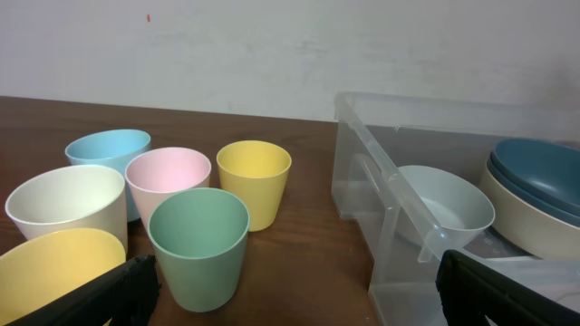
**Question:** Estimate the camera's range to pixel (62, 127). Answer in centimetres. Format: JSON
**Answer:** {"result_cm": 49.7}

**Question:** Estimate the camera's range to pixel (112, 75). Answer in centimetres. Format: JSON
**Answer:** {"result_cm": 57.1}

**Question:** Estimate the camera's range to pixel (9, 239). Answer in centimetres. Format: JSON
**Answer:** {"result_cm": 29.4}

